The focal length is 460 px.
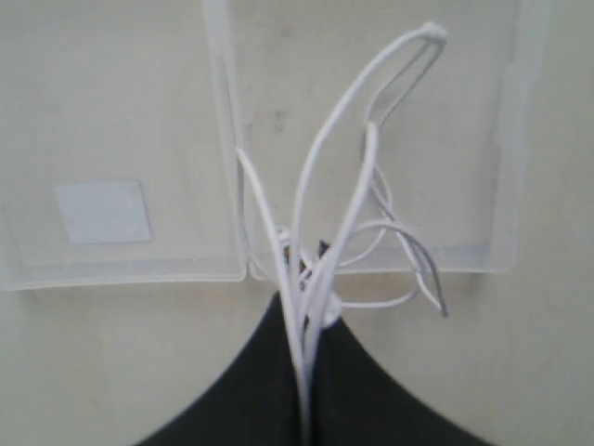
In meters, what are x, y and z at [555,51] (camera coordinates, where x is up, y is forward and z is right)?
(0.048, 0.147, 0.083)

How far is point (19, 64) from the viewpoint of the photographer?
5.90 inches

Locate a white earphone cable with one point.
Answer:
(304, 177)

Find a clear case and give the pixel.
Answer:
[464,140]

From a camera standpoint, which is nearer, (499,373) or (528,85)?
(528,85)

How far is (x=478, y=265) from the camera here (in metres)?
0.18

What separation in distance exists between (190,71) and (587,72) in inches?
5.09

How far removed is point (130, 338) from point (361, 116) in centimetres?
13.4

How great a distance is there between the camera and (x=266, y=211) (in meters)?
0.17

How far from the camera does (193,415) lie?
6.6cm

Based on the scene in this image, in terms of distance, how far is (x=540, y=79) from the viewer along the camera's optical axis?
0.15 metres

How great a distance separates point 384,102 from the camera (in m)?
0.15

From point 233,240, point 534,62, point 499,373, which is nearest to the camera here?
point 534,62

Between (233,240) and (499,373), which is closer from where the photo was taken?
(233,240)

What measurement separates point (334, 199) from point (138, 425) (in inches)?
5.76

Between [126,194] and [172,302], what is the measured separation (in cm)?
5.0

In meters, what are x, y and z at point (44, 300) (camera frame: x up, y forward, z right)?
(-0.040, 0.189, -0.103)

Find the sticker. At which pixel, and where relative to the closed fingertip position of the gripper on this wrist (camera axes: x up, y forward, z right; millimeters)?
(103,213), offset (28, 53, -73)

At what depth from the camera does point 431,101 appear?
0.15 m

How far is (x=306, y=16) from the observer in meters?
0.14
